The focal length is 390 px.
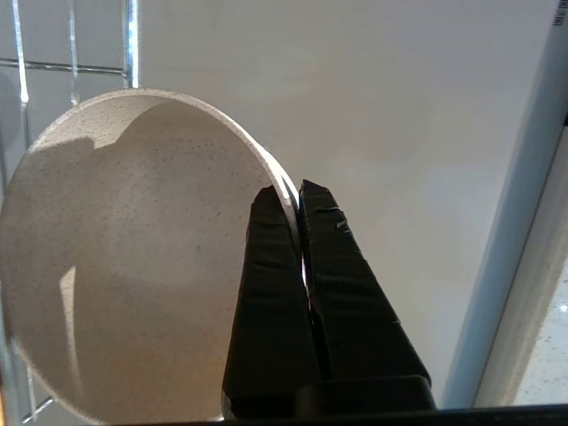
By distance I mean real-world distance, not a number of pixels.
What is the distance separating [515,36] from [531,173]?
0.074m

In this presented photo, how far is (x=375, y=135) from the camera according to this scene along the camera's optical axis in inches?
9.46

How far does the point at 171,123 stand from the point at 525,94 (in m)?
0.188

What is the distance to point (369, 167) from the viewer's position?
9.72 inches

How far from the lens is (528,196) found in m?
0.228

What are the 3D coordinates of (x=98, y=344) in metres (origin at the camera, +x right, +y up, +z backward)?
(-0.084, -0.059, -0.167)

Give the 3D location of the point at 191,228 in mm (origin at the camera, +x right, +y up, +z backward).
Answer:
(-43, -7, -175)

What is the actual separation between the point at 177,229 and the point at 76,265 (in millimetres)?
52

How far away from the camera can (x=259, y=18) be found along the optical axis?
0.781 ft

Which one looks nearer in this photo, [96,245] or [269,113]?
[96,245]

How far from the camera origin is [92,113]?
0.152m

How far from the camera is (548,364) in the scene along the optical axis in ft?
0.805

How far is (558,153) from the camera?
218 mm

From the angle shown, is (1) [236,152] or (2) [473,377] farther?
(2) [473,377]

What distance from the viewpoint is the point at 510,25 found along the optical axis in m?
0.206

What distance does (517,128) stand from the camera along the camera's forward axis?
0.719ft

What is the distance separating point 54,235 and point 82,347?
0.171ft

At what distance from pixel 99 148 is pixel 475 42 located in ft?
0.660

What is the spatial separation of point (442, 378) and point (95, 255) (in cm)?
24.7

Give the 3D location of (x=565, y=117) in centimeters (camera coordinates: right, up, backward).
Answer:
(15.0, 5.1, -21.1)
